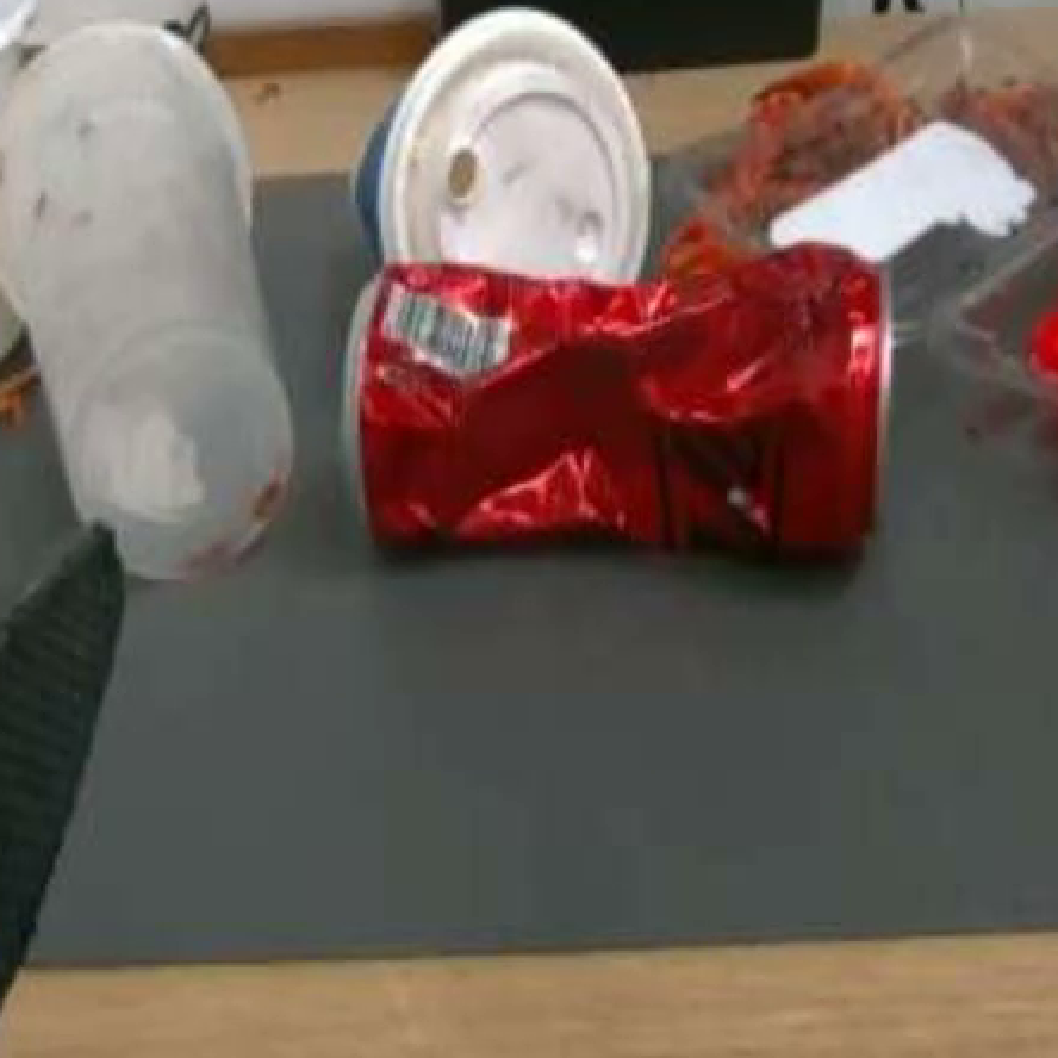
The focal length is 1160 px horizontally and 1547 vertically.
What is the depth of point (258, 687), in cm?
27.7
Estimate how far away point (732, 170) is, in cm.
43.5
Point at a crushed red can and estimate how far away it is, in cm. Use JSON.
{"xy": [701, 411], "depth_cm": 28.6}
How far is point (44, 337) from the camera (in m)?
0.318
